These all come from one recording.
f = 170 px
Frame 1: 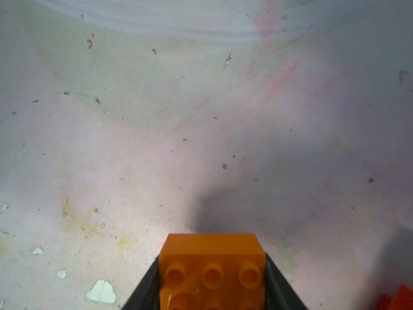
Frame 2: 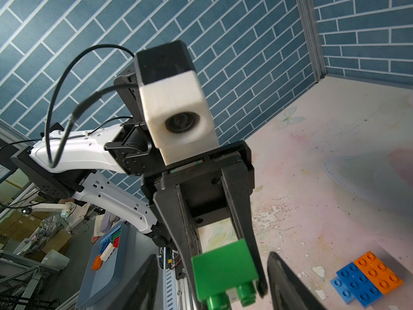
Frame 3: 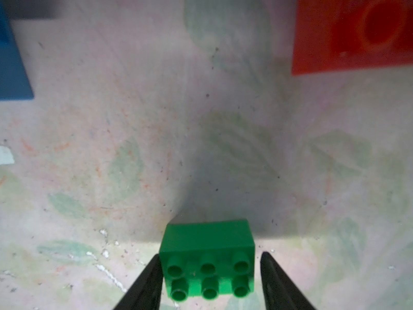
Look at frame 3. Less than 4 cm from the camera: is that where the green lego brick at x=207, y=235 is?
no
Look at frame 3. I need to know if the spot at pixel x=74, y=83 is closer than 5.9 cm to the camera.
no
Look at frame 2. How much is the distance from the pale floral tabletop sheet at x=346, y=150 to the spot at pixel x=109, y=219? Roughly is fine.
107 cm
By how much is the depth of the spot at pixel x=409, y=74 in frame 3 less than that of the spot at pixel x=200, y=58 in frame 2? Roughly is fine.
54 cm
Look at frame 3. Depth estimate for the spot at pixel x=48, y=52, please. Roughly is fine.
8 cm
